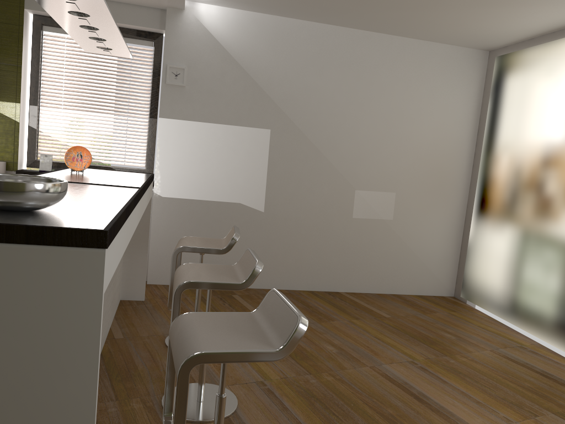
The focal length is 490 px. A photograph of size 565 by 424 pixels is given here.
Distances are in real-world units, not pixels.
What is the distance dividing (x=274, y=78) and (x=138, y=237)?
6.70 feet

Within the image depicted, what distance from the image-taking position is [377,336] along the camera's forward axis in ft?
13.3

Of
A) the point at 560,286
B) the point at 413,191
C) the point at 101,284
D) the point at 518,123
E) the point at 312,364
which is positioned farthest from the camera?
the point at 413,191

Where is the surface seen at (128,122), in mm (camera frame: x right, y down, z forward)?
(-1548, -903, 4930)

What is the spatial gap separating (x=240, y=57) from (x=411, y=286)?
3080 millimetres

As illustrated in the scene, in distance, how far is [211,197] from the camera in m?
4.90

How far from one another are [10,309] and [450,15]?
4146 millimetres

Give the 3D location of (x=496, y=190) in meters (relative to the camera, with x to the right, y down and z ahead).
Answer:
(2.19, -0.22, 4.99)

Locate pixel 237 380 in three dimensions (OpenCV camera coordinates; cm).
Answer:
(-28, 104, 302)

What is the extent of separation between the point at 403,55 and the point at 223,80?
75.0 inches

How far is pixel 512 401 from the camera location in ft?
10.2

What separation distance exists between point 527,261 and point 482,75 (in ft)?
6.97

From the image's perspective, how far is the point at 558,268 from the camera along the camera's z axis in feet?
13.5

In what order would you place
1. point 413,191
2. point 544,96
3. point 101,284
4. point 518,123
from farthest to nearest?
point 413,191, point 518,123, point 544,96, point 101,284

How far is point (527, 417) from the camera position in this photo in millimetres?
2926

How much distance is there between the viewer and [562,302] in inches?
160

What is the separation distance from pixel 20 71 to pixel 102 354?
112 inches

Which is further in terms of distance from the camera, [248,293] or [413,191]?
[413,191]

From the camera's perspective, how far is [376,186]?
207 inches

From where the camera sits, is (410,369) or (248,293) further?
(248,293)

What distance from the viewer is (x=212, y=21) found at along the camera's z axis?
4.68 meters

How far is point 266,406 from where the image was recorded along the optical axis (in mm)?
2743
